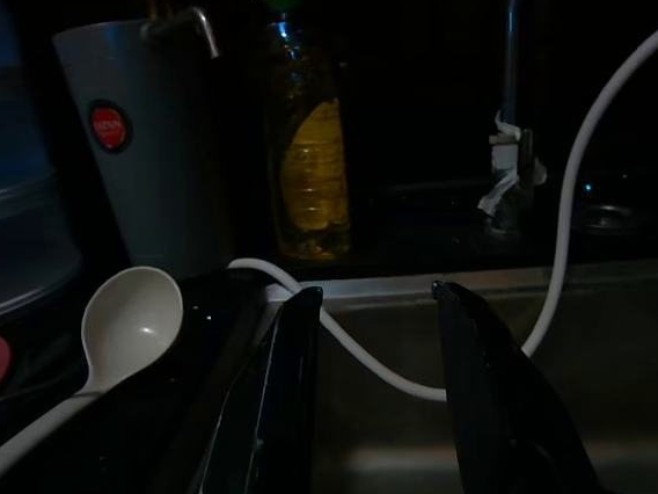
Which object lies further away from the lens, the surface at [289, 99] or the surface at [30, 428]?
surface at [289, 99]

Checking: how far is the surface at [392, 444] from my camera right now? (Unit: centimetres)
46.9

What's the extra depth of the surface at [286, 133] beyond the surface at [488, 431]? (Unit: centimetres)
38.7

